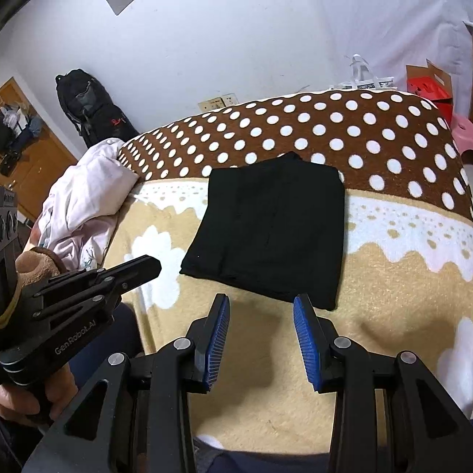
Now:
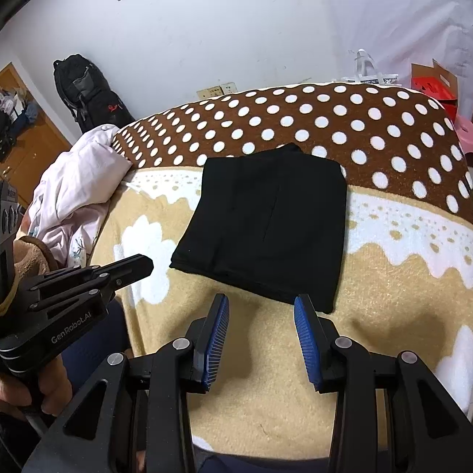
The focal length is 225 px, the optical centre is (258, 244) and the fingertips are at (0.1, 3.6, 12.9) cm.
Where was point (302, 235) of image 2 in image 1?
[304, 238]
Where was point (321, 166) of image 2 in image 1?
[320, 172]
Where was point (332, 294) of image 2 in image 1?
[334, 292]
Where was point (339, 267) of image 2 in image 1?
[340, 267]
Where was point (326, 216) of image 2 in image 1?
[326, 219]
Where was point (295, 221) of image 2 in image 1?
[297, 226]
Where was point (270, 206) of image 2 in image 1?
[272, 212]
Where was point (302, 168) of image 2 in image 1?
[301, 175]
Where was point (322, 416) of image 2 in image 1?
[328, 411]
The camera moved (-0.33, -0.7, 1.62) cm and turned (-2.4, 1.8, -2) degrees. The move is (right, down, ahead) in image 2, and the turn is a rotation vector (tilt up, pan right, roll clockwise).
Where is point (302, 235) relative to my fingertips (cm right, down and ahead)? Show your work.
Same point in image 1: (304, 238)
Lens distortion: small
Corrected for the turn = (304, 238) rotated by (2.4, -1.8, 2) degrees = (297, 230)
Parallax in x = 297 − 302 = -5 px, too small to triangulate
Depth ≈ 26.8 cm
Right of the camera = (x − centre x) × depth ÷ focal length = (302 − 258) × 26.8 ÷ 225 = 5.2 cm
Down from the camera = (y − centre y) × depth ÷ focal length = (235 − 244) × 26.8 ÷ 225 = -1.1 cm
Offset = (right, down, depth) − fingertips = (5.2, -1.1, 26.8) − (0.1, 3.6, 12.9) = (5.1, -4.7, 13.9) cm
Between the fingers? no
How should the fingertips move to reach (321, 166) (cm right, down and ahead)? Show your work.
Same point in image 1: (320, 172)
Lens distortion: small
Corrected for the turn = (320, 172) rotated by (2.4, -1.8, 2) degrees = (316, 164)
Parallax in x = 316 − 321 = -5 px, too small to triangulate
Depth ≈ 29.4 cm
Right of the camera ≈ 8.9 cm
Down from the camera ≈ -10.9 cm
Offset = (right, down, depth) − fingertips = (8.9, -10.9, 29.4) − (0.1, 3.6, 12.9) = (8.8, -14.5, 16.5) cm
Between the fingers? no
